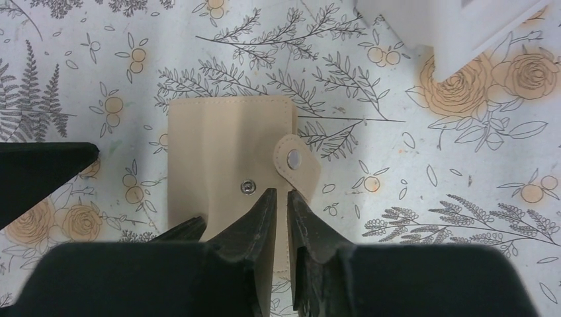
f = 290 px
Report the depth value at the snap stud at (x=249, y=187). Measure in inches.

About 6.5 in from the camera.

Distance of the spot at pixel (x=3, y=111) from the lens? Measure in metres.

The camera is 0.196 m from the spot at pixel (x=3, y=111).

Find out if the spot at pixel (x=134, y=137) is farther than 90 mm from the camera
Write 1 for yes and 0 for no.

1

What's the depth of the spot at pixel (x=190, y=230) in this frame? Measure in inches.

It's 5.9 in away.

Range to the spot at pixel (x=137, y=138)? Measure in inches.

Maybe 7.3 in.

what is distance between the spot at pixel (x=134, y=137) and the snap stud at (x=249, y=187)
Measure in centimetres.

Around 8.6 cm.

